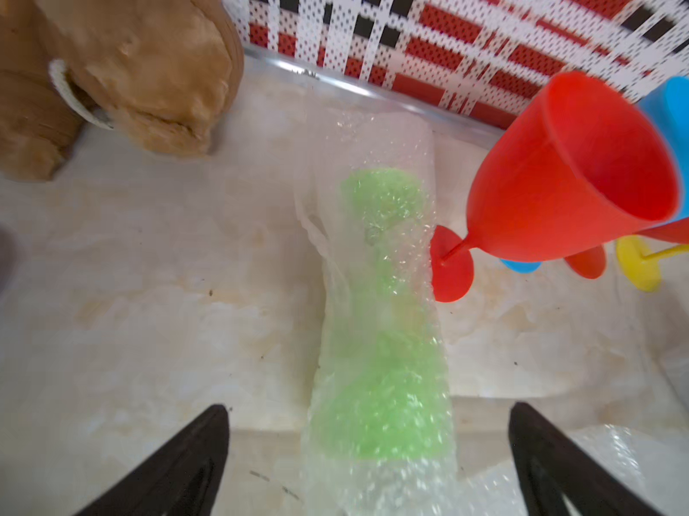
- what depth is the surface at column 579, row 309 at
Tell me briefly.
- 30.4 cm or so.
- Is the surface at column 244, row 190 farther from the camera than the surface at column 120, row 402, or is it the other way around? Tell me briefly.
- Farther: the surface at column 244, row 190
- Depth estimate for the surface at column 454, row 322, please. Tell me briefly.
- Maybe 26.5 cm.
- Okay, the surface at column 581, row 342 versus the surface at column 58, row 173: which one's closer to the camera? Answer in a sentence.
- It's the surface at column 58, row 173.
- Find the distance between the surface at column 412, row 420 and the camera. Tell me briefly.
- Close to 15.1 cm.
